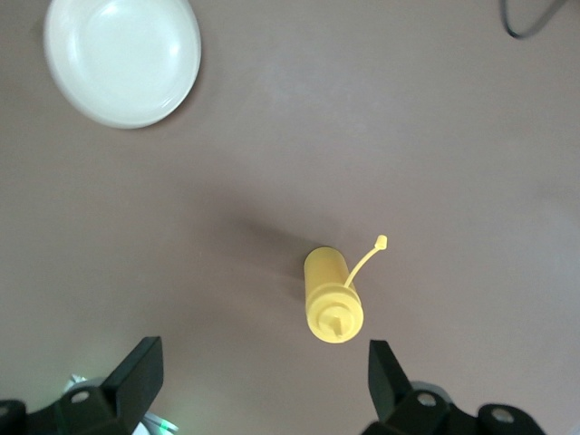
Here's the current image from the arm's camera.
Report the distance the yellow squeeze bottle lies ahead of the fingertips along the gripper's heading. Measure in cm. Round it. 20
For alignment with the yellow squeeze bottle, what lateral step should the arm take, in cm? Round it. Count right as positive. 6
